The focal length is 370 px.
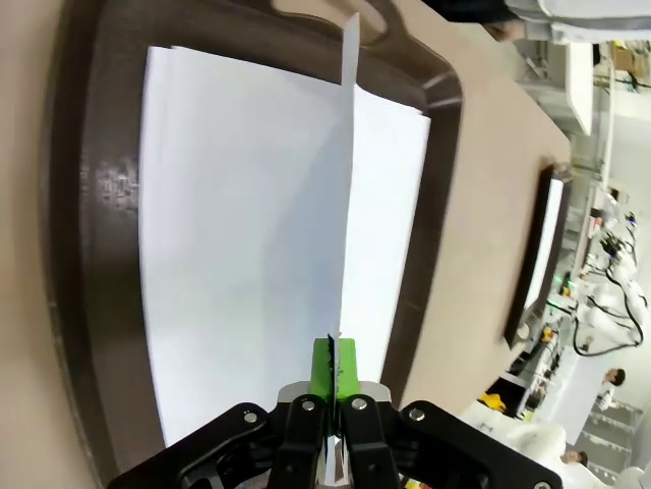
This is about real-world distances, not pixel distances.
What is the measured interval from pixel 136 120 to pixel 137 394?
142 millimetres

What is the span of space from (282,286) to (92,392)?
0.425ft

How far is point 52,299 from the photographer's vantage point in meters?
0.13

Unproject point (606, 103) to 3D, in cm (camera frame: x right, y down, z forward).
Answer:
(298.6, -151.2, 280.7)

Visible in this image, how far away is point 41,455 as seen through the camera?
13.8 cm

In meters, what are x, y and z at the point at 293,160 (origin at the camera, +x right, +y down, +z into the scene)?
(-0.017, -0.050, 0.207)

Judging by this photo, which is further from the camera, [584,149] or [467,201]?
[584,149]

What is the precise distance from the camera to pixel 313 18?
188 mm

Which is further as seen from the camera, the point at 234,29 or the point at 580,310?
the point at 580,310

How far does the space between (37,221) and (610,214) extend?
2.86 m

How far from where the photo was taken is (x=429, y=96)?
0.28 m

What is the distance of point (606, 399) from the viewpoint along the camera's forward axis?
8.587 ft

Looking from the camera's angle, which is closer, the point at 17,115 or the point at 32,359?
the point at 17,115

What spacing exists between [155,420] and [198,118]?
0.17 m

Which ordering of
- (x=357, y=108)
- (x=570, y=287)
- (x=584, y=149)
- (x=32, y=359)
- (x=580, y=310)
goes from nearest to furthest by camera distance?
(x=32, y=359) → (x=357, y=108) → (x=580, y=310) → (x=570, y=287) → (x=584, y=149)

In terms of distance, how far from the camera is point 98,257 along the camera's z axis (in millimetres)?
145

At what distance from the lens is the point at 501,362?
2.518 feet

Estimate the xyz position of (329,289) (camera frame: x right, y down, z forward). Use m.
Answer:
(0.004, 0.030, 0.257)

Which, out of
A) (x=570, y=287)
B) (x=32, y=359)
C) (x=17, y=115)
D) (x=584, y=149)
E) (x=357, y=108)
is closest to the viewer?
(x=17, y=115)

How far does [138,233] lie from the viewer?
156 mm

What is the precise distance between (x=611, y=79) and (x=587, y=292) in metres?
2.00

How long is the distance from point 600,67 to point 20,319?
4260 mm

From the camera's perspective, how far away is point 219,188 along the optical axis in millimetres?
179
